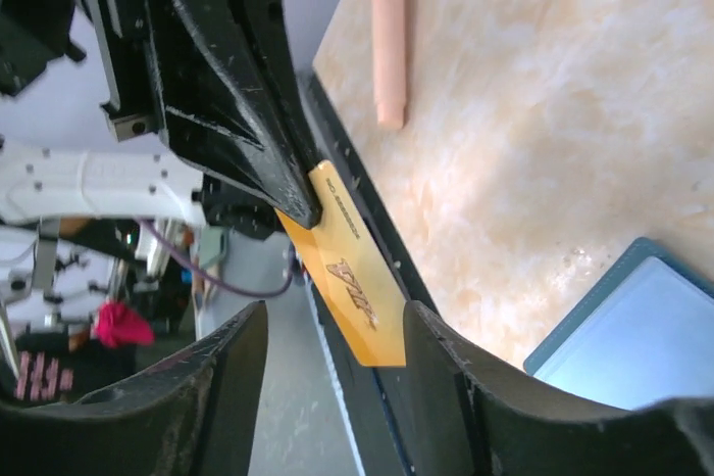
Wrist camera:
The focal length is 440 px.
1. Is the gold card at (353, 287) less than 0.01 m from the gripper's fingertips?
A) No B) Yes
A)
